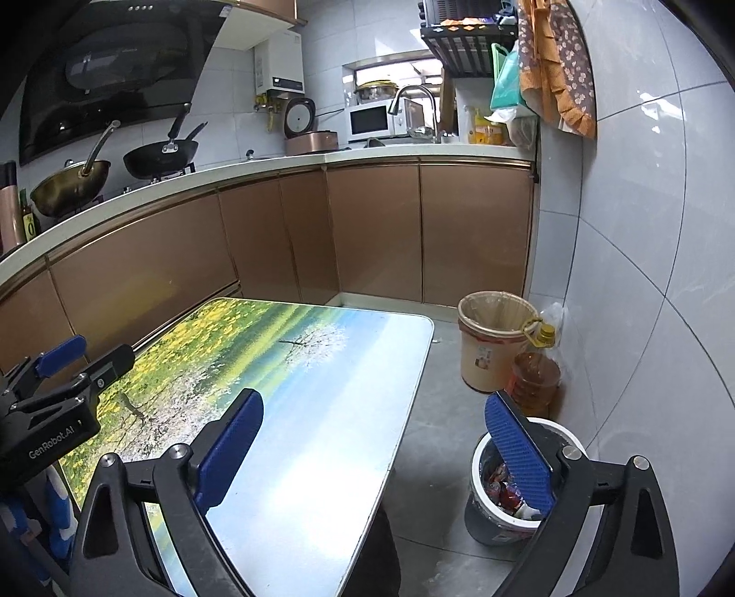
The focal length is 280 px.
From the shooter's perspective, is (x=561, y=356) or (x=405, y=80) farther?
(x=405, y=80)

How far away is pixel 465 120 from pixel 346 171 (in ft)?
2.476

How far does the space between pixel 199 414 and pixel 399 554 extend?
53.3 centimetres

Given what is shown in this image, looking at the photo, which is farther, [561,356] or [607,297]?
[561,356]

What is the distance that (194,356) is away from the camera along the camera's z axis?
460 mm

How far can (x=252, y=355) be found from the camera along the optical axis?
45.1 cm

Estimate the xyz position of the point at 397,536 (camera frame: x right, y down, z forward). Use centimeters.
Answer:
(5.4, 53.2, 52.2)

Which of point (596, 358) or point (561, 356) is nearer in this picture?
point (596, 358)

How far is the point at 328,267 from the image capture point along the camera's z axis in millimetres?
1352

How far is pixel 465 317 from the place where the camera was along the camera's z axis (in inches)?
32.77

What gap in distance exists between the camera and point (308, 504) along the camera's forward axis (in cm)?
22.8

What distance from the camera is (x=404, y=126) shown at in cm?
134.8

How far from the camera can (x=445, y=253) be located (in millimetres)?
1146

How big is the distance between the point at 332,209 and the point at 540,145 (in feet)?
3.075

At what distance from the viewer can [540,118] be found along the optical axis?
0.592 metres

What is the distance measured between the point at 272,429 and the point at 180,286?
23.40 inches

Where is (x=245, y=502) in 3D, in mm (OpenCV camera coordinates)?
(-135, 197, 224)
